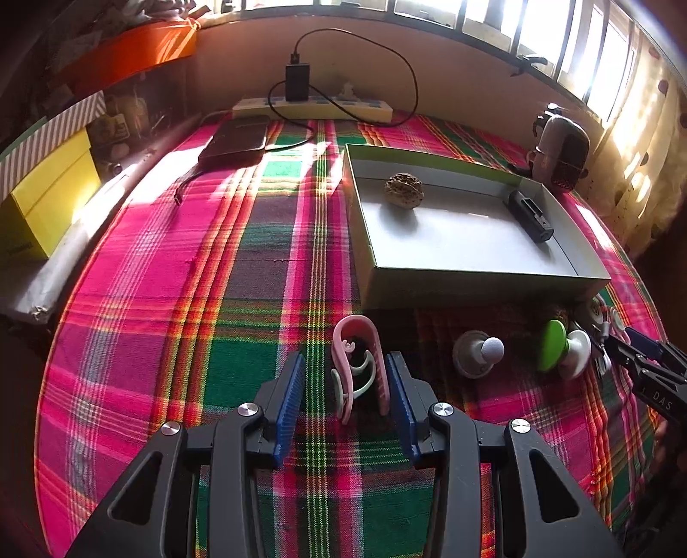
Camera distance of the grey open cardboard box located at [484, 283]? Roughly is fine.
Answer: It's 14cm away.
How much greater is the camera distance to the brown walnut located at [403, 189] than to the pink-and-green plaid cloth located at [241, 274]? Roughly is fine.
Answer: By about 3cm.
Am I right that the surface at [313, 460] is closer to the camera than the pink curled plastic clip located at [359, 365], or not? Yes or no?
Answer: Yes.
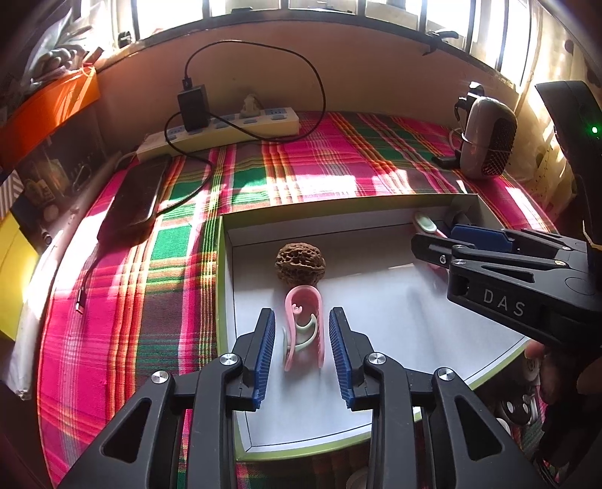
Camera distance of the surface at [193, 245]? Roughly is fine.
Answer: It's 18cm away.
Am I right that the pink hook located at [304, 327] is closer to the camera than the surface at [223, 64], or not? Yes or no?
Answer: Yes.
